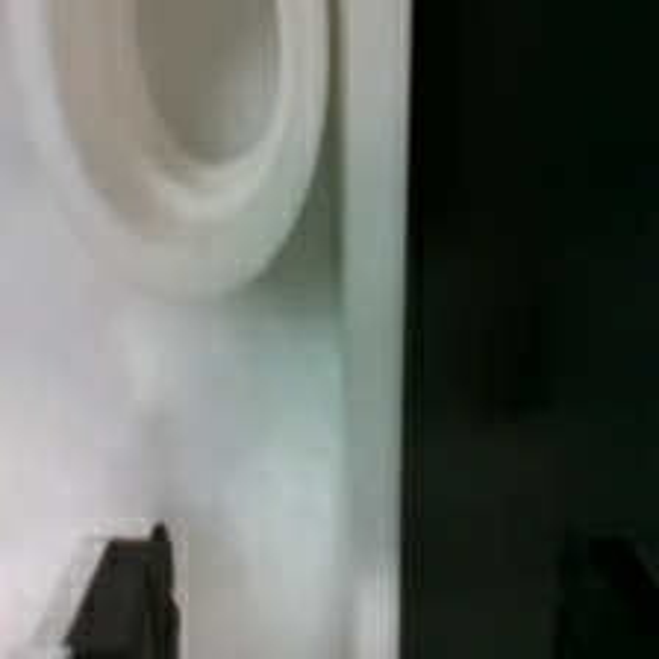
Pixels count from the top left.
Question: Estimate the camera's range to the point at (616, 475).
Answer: 101 mm

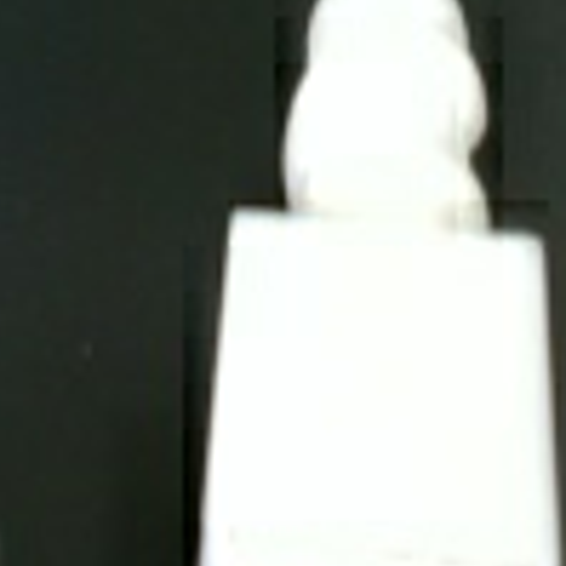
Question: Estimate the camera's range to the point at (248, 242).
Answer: 88 mm

